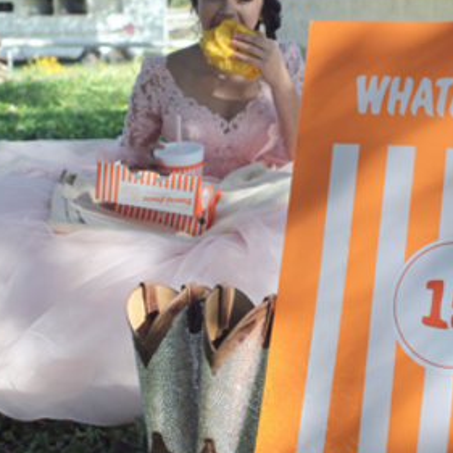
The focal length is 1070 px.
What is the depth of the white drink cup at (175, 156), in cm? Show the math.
Edge pixels: (153, 158), (204, 158)
Actual span ≈ 15.6 cm
Span in the image = 204 - 153 = 51 px
Depth = focal length * actual span / span in the image = 1070 * 15.6 / 51 = 327.3 cm
